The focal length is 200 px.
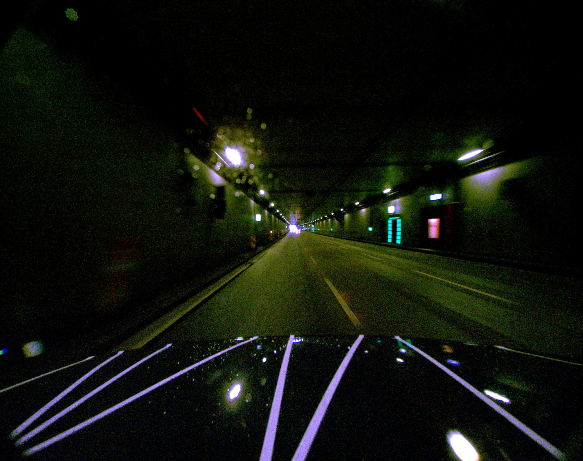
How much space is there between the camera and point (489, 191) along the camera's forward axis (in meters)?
9.43

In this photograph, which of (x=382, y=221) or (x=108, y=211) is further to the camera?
(x=382, y=221)

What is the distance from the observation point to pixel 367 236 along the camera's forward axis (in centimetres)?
2518

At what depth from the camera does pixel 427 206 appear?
45.2ft

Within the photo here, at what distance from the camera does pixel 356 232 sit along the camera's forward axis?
2983 centimetres

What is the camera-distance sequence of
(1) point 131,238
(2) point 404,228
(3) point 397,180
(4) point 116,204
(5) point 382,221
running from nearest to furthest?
(4) point 116,204 → (1) point 131,238 → (3) point 397,180 → (2) point 404,228 → (5) point 382,221

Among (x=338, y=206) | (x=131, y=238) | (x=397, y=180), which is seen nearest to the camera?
(x=131, y=238)

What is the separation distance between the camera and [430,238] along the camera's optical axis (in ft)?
42.5

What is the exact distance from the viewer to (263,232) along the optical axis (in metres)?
22.7

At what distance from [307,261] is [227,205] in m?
5.13

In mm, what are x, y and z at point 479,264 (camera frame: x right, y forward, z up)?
(7480, 8201, -1258)

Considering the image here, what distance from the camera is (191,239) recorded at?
697 cm

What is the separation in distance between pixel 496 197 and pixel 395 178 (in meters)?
6.11

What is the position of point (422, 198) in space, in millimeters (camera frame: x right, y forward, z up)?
(9113, 14403, 2404)

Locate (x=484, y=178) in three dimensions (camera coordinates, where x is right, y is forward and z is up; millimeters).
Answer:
(9067, 9693, 2576)

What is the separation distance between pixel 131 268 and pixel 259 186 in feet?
41.0

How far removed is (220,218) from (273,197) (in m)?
13.2

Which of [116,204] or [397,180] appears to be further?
[397,180]

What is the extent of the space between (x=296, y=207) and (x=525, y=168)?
26.2 meters

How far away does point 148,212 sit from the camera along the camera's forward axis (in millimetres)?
4920

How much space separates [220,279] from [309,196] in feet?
50.8

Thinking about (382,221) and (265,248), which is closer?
(265,248)

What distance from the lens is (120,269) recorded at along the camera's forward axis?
3530 millimetres
